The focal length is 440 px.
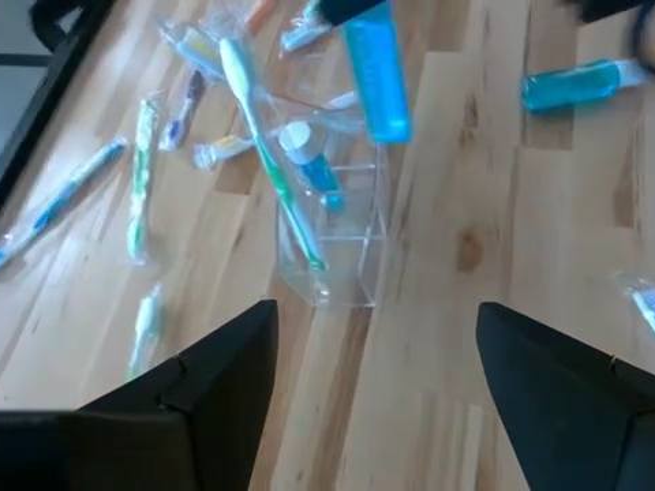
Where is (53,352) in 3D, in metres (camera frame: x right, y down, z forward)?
(-0.239, 0.094, 0.386)

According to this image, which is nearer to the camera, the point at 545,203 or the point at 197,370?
the point at 197,370

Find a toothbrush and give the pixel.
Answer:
[259, 137]

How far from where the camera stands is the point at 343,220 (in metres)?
0.37

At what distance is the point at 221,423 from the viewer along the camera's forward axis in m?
0.07

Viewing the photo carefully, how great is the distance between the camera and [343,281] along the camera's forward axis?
0.35 m

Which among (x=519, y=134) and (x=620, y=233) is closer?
(x=620, y=233)

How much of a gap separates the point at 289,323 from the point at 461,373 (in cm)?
13.4

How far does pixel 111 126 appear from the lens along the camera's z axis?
478 millimetres

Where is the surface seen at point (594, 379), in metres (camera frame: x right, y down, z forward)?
(0.040, 0.020, 0.065)

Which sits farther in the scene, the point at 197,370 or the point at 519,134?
the point at 519,134

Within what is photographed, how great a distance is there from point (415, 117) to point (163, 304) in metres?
0.28

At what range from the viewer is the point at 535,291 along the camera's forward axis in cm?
31.7

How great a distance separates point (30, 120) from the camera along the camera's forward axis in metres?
0.49

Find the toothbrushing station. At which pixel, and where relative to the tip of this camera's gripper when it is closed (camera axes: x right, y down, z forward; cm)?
(352, 259), offset (0.9, -0.8, 25.0)

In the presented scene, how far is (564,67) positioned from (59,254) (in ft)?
1.63

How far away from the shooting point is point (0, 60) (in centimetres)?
212.6

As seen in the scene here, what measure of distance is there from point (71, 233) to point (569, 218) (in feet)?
1.46

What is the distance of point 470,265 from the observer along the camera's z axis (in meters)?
0.34
